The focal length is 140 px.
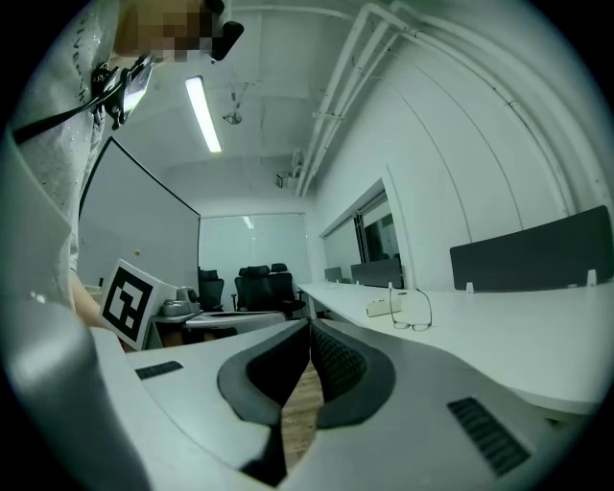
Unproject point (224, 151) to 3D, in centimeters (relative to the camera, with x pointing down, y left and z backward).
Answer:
(-214.0, 192.2, -264.6)

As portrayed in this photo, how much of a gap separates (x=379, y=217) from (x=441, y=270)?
1.008 meters

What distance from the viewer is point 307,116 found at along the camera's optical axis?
83.46 inches

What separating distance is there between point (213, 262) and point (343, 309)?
293.2 cm

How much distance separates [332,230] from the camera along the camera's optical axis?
2880mm

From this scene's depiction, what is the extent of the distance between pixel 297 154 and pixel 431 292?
284.7 centimetres

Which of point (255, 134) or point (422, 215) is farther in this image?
point (255, 134)

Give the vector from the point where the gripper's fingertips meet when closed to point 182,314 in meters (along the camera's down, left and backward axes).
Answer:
(0.016, 0.122, -0.005)

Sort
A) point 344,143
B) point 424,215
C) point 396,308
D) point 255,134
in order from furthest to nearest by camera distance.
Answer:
point 255,134 → point 344,143 → point 424,215 → point 396,308

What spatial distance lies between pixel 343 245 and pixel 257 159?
3.026m

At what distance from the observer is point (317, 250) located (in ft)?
10.626

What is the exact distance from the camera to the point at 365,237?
1.933 meters

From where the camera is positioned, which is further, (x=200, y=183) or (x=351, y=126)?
(x=200, y=183)

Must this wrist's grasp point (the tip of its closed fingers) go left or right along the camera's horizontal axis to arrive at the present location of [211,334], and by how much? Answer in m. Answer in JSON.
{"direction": "left", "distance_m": 0.079}

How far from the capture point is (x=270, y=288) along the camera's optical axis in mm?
2112

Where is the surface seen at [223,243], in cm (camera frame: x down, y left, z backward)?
(-8.1, 183.8, -282.4)

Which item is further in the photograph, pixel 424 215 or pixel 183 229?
pixel 183 229

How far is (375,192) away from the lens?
1.511 metres

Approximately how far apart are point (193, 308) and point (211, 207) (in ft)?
11.764

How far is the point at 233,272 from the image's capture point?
2767mm

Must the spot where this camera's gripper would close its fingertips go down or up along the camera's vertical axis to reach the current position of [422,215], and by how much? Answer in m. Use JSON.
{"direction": "up", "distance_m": 0.283}

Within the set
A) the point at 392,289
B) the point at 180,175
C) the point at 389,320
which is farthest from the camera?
the point at 180,175

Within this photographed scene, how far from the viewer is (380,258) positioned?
1.698 meters

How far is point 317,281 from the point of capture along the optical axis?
10.250 ft

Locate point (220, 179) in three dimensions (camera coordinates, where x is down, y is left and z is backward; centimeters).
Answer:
(-162.5, 215.7, -300.4)

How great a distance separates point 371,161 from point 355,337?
68.32 inches

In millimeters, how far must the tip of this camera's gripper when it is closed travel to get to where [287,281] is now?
2824
